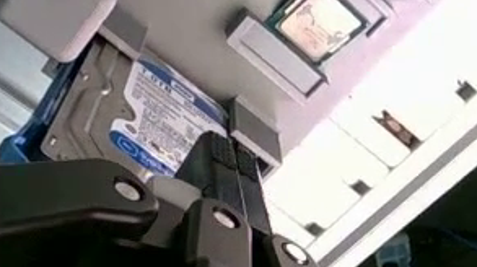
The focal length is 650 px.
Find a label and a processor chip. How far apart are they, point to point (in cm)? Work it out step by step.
Label: at (171, 106), depth ≈ 30.8 cm
Processor chip: at (316, 23), depth ≈ 32.5 cm
Offset across the image ≈ 8.6 cm
Depth offset = 32.5 − 30.8 = 1.7 cm
Distance = √(offset across the image² + depth offset²) = √(8.6² + 1.7²) = 8.8 cm
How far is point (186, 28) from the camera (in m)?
0.338
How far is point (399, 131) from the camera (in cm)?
37.5
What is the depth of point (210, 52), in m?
0.345
